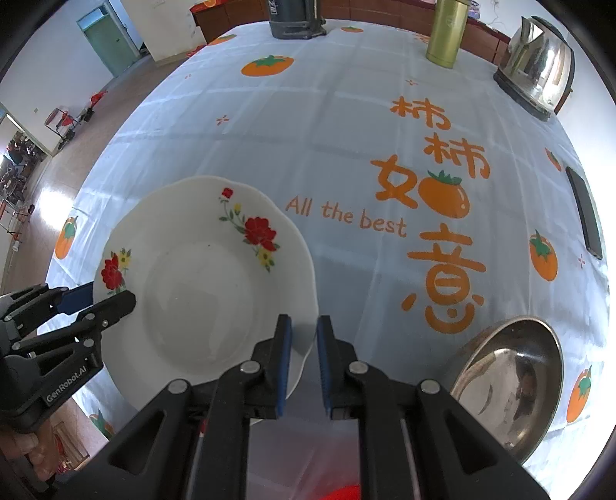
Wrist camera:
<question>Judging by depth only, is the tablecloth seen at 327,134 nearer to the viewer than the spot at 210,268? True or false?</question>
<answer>False.</answer>
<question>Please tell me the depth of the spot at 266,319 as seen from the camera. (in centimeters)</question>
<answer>Its depth is about 14.6 centimeters.</answer>
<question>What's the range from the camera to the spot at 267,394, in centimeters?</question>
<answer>The camera is 6.9 centimeters from the spot at 267,394.</answer>
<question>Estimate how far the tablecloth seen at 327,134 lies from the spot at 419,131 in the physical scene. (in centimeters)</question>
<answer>I get 10.8 centimeters.</answer>
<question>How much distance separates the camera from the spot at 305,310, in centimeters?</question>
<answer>Roughly 12.7 centimeters from the viewpoint.</answer>
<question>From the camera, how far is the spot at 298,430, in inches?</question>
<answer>Its depth is about 5.9 inches.</answer>
